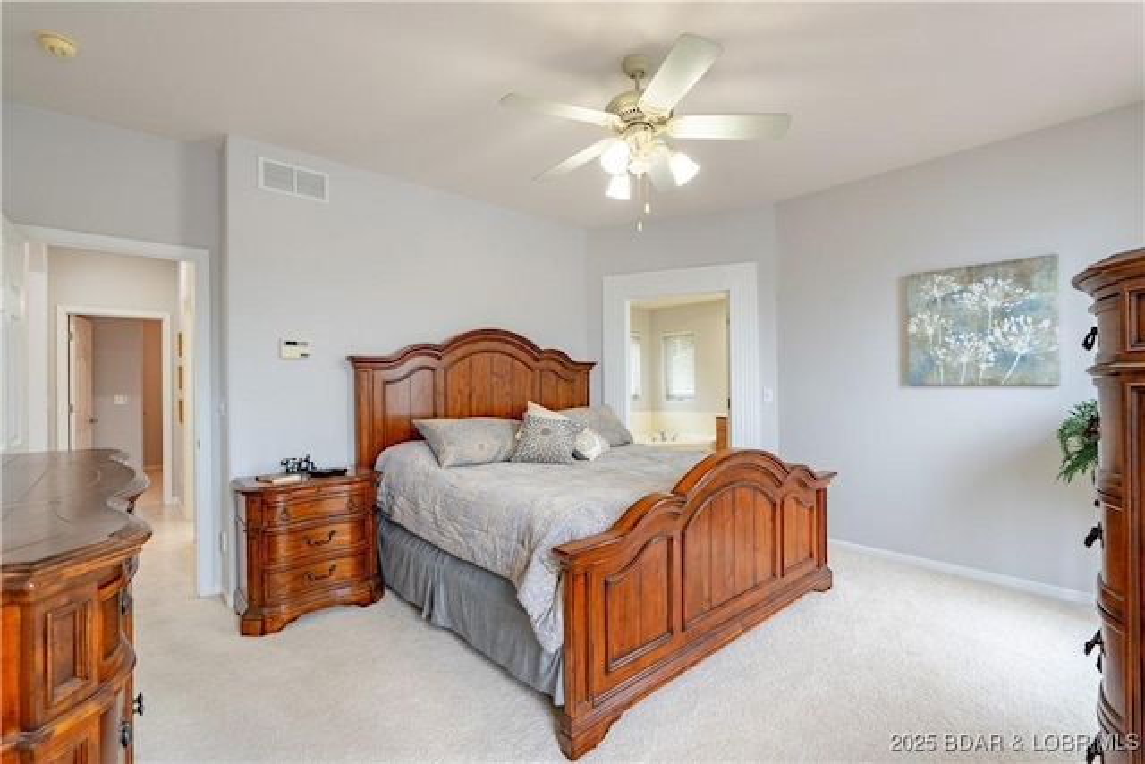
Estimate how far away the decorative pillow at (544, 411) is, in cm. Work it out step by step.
Opposite edges: (525, 410), (569, 419)
Actual size ~ 32.1 cm
Size in the image = sqrt((569 - 525)**2 + (419 - 410)**2) = 45 px
Focal length ~ 520 px
Distance from the camera = focal length * actual size / size in the image = 520 * 32.1 / 45 = 370.9 cm
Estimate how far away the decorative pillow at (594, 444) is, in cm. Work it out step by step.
Opposite edges: (573, 446), (610, 446)
Actual size ~ 24.9 cm
Size in the image = 610 - 573 = 37 px
Distance from the camera = focal length * actual size / size in the image = 520 * 24.9 / 37 = 349.9 cm
